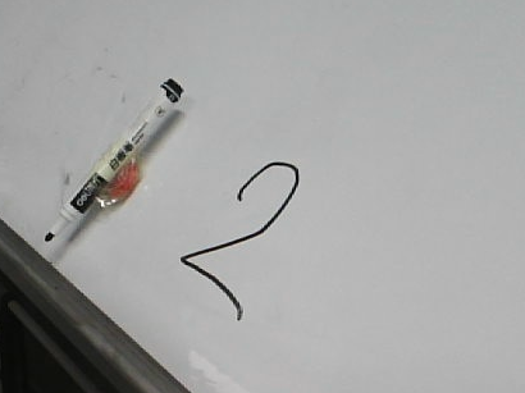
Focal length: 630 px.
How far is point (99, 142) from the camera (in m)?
0.467
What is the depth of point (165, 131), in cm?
43.2
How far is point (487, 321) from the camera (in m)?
0.275
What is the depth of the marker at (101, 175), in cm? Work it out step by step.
Actual size ≈ 13.5 cm
Endpoints: (47, 240), (177, 85)
Apparent size = √((177 − 47)² + (240 − 85)²) = 202 px
Depth = focal length × actual size / apparent size = 630 × 13.5 / 202 = 42.1 cm
